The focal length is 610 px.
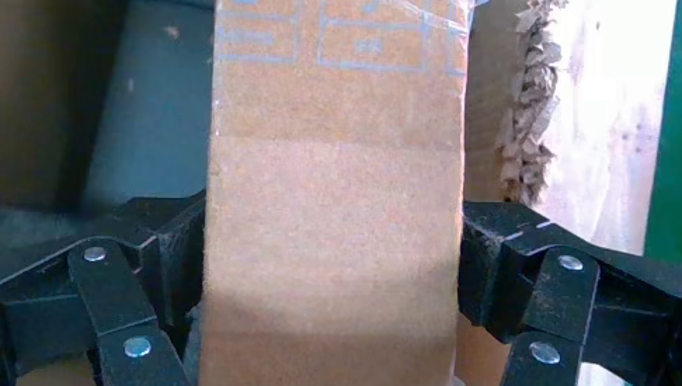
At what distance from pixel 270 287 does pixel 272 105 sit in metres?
0.04

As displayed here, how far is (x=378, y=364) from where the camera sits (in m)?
0.12

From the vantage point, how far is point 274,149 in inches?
4.71

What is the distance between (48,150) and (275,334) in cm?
39.8

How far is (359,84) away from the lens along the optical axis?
12.1 cm

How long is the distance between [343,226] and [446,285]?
24mm

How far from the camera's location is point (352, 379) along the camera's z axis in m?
0.12

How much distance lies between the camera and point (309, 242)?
0.12 metres

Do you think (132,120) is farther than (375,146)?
Yes

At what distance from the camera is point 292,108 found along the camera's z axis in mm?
120

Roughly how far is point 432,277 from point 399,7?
5.4 centimetres

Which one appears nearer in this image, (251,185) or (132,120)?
(251,185)

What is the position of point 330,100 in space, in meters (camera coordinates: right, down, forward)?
(-0.002, -0.018, 0.121)

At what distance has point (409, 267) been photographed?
0.12 metres

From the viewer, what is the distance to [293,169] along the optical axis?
0.12m

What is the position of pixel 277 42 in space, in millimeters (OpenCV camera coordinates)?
(-13, -30, 118)

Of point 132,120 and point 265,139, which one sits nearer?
point 265,139

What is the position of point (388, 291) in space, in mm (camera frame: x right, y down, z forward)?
(9, 19, 125)

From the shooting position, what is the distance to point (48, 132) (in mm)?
450

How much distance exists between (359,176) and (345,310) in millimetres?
27

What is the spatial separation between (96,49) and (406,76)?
407 millimetres
